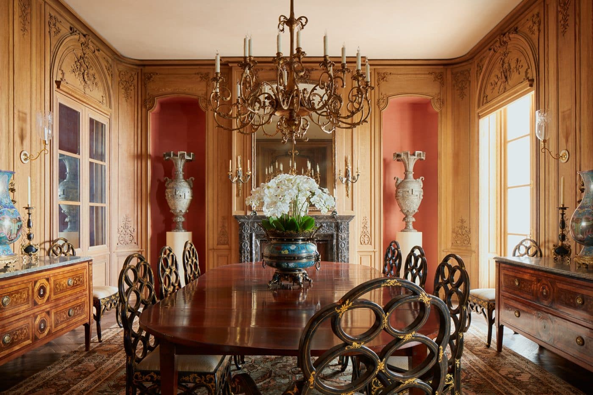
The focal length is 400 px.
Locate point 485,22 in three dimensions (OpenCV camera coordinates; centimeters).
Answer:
(206, -191, 434)

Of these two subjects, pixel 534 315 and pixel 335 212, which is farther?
pixel 335 212

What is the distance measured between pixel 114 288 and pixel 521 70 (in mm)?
4647

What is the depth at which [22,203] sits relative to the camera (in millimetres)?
3383

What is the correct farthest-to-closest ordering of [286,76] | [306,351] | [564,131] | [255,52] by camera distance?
[255,52]
[564,131]
[286,76]
[306,351]

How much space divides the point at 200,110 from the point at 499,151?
13.4 feet

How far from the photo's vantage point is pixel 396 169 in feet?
18.9

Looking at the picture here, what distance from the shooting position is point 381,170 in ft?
18.0

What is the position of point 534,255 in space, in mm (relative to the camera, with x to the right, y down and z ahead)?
(2115, 515, 3533)

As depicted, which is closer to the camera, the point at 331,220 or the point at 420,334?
the point at 420,334

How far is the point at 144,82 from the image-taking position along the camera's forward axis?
5539 millimetres

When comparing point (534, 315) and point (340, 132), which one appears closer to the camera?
point (534, 315)

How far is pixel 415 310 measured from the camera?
1797 mm

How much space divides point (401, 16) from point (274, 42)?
5.01ft

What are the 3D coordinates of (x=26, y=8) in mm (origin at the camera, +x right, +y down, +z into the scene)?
(-2390, -1678, 3527)

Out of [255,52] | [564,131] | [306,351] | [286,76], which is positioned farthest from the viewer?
[255,52]

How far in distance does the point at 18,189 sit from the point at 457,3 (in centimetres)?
438

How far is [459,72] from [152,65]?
421 cm

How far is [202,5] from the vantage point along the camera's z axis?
13.1 feet

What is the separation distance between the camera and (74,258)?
3164 millimetres

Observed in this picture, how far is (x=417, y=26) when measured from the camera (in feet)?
14.5

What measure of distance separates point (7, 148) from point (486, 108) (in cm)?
496

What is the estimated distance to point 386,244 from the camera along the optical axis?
18.7ft
